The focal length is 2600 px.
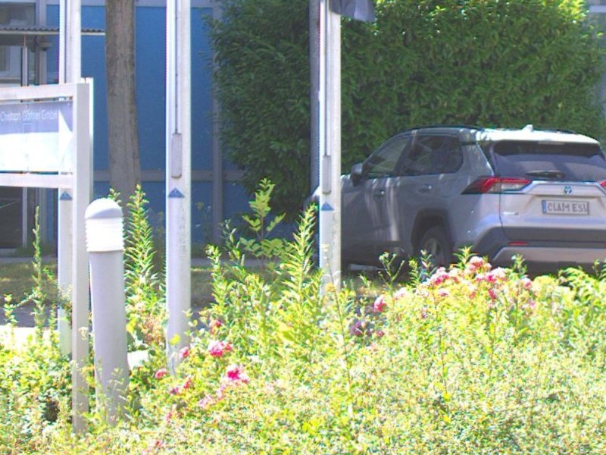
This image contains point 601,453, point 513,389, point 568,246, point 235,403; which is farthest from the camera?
point 568,246

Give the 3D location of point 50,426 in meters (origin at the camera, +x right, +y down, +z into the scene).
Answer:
(-1.12, 0.88, 11.54)

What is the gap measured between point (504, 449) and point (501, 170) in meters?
16.3

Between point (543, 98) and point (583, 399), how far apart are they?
72.5ft

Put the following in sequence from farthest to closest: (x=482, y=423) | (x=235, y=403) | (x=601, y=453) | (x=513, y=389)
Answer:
1. (x=235, y=403)
2. (x=513, y=389)
3. (x=482, y=423)
4. (x=601, y=453)

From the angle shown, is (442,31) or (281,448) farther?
(442,31)

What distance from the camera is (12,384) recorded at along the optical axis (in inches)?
486

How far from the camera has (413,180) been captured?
25.6 metres

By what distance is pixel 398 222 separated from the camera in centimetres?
2569

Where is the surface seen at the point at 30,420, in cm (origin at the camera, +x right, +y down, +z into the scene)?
(-124, 87, 1184)

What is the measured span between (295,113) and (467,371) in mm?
20907

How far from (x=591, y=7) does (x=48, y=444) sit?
19687mm

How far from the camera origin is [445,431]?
8112 mm

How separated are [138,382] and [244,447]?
225 cm

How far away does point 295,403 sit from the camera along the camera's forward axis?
8.75 m

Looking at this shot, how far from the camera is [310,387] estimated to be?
925 centimetres

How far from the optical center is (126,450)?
10.1 meters

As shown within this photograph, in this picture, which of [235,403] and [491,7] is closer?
[235,403]

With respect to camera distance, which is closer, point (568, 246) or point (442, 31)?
point (568, 246)

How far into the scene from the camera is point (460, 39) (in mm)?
30151

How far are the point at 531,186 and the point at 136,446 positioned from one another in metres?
13.8

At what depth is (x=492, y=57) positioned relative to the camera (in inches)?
1191

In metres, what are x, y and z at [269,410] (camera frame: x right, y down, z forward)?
(-0.11, 0.59, 8.48)
